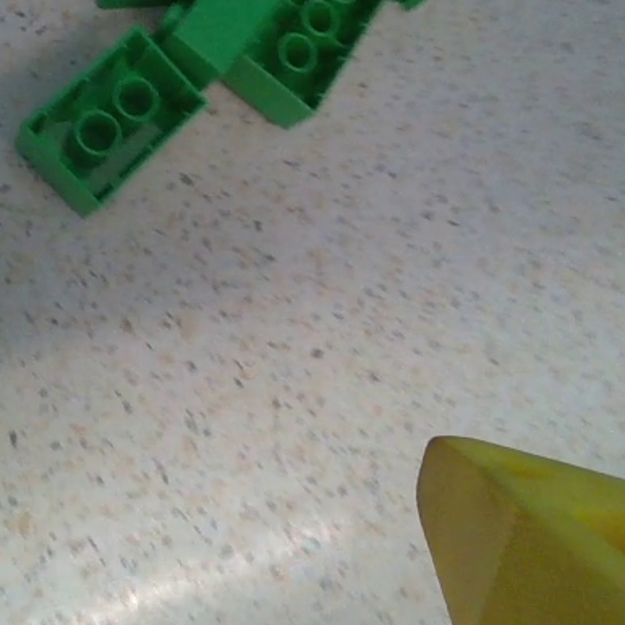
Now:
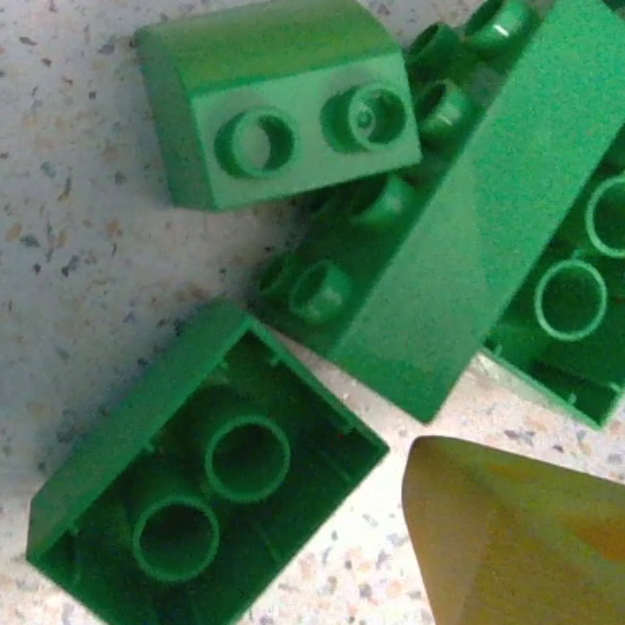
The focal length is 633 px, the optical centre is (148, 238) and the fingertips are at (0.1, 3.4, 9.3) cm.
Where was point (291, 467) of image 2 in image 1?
[158, 104]
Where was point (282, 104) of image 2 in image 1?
out of view
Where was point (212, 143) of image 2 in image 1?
out of view
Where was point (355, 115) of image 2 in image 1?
out of view
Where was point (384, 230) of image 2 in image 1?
out of view
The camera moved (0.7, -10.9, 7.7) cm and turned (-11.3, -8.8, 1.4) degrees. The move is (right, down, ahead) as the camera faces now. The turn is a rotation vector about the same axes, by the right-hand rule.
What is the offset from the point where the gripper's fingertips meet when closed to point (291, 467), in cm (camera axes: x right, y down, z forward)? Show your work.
Match in image 1: (158, 104)
Lens distortion: small
With the camera's turn undone = (158, 104) rotated by (11.3, 8.8, -1.4) degrees = (255, -39)
Parallax in y = -39 - 467 = -506 px
Pixels from centre = -39 - 238 = -277 px
Depth = (focal length · move down - pixels from centre · move ahead) / parallax = (633 · (-10.9) - (-277) · 7.7) / (-506) = (-6899.7 - (-2132.9)) / (-506) = -4766.8 / (-506) = 9.4 cm
Right of the camera = (x - centre x) · depth / focal length = (291 - 148) · 9.4 / 633 = 2.1 cm
Down from the camera = (y - centre y) · depth / focal length = (467 - 238) · 9.4 / 633 = 3.4 cm
Offset = (right, down, depth) - fingertips = (2.1, 3.4, 9.4) - (0.1, 3.4, 9.3) = (2.0, 0.0, 0.1) cm
Between the fingers? maybe
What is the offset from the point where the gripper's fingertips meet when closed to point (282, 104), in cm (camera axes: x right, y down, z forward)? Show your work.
Match in image 1: out of view, so can't triangulate
Estimated depth ≈ 8.5 cm
Right of the camera = (x - centre x) · depth / focal length = (282 - 148) · 8.5 / 633 = 1.8 cm
Down from the camera = (y - centre y) · depth / focal length = (104 - 238) · 8.5 / 633 = -1.8 cm
Offset = (right, down, depth) - fingertips = (1.8, -1.8, 8.5) - (0.1, 3.4, 9.3) = (1.7, -5.2, -0.8) cm
Between the fingers? no
